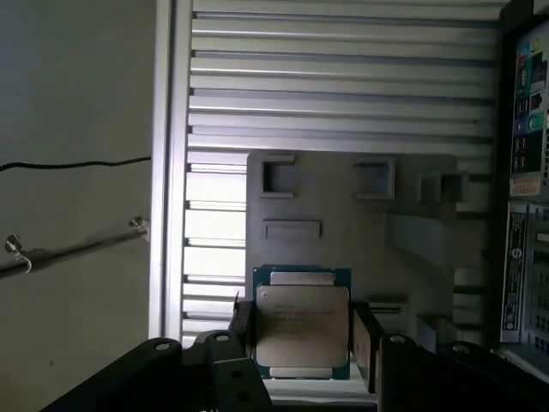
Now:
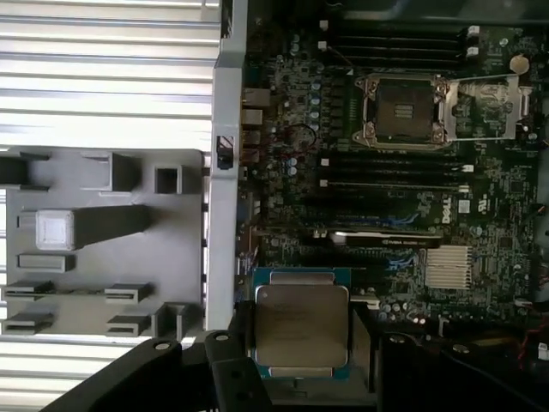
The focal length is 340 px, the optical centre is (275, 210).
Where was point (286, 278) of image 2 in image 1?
moved
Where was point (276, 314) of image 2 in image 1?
moved
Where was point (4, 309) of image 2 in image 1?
hidden
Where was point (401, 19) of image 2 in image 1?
out of view
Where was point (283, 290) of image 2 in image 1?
moved
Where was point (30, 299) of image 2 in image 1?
hidden
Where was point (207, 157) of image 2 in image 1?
[461, 163]
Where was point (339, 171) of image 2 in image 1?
out of view
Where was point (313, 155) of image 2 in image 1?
out of view
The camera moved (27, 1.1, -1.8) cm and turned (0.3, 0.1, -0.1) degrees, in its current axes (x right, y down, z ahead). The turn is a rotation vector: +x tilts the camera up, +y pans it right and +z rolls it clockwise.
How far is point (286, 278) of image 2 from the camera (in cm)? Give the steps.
Match in image 1: it moved, so can't triangulate
Depth by eye ≈ 15.9 cm
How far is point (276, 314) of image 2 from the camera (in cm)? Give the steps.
Match in image 1: it moved, so can't triangulate
Depth by eye ≈ 15.6 cm
